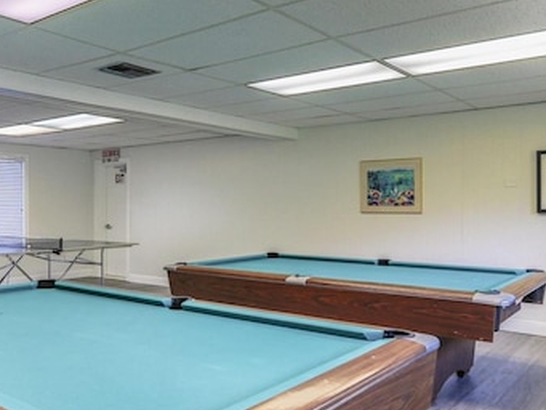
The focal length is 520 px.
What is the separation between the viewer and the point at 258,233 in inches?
283

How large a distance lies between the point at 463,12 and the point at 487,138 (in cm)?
287

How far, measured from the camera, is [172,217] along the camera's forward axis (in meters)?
8.21

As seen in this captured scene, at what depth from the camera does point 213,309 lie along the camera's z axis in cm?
244

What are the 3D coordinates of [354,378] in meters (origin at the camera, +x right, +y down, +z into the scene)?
(0.23, 0.48, 1.43)

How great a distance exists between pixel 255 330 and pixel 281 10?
5.25ft

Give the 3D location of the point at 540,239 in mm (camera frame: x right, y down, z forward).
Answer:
(2566, 332, 4960)

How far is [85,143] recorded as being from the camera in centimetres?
815

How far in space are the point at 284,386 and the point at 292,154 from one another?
5.59 m

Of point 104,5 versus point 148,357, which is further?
point 104,5

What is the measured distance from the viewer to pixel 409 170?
18.9 feet

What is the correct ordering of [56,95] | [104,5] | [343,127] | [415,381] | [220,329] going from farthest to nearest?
[343,127], [56,95], [104,5], [220,329], [415,381]

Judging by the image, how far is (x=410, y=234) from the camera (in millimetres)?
5751

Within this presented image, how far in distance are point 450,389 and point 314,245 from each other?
10.4 ft

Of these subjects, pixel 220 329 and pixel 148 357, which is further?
pixel 220 329

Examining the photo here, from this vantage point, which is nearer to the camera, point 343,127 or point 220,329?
point 220,329

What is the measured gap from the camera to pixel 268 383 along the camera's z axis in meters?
1.47

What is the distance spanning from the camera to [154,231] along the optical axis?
845 centimetres

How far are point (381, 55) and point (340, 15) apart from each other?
0.81 m

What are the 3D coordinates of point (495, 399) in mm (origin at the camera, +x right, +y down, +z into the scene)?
(1446, 1263, 3353)

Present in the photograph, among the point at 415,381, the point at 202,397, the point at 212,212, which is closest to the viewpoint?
the point at 202,397

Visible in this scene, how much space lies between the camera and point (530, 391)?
11.4 feet

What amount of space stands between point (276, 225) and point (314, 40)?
4.03 meters
